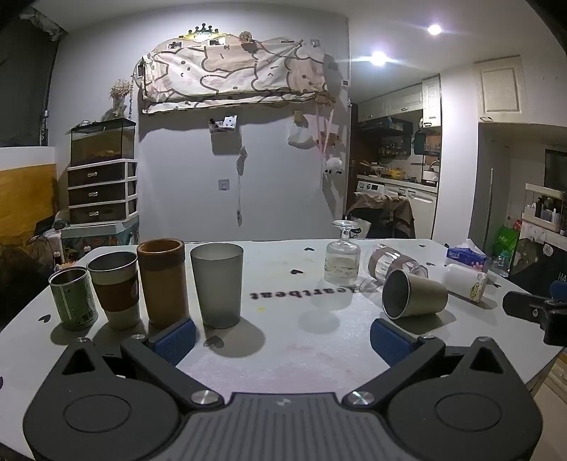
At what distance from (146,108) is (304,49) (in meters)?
0.869

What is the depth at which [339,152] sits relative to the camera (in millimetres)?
1318

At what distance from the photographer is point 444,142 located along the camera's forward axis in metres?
1.737

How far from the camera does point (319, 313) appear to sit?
16.68 inches

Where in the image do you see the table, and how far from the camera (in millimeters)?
(284, 362), 312 millimeters

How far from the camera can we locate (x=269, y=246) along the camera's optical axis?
75.8 cm

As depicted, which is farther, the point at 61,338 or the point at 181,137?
the point at 181,137

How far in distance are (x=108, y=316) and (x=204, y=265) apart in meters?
0.176

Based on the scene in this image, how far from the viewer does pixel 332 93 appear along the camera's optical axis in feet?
3.945

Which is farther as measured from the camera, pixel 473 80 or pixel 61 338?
pixel 473 80

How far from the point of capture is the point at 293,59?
108.5 centimetres

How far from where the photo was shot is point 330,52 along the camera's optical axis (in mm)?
1117

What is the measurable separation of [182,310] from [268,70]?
125.0 centimetres

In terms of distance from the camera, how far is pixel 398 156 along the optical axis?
3038 mm

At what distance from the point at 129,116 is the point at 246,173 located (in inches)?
27.93

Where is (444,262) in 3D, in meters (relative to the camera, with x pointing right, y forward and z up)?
(0.472, 0.673, -0.011)

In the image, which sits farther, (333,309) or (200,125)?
(200,125)

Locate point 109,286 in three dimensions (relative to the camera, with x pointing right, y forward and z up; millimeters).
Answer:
(-238, 306, -37)
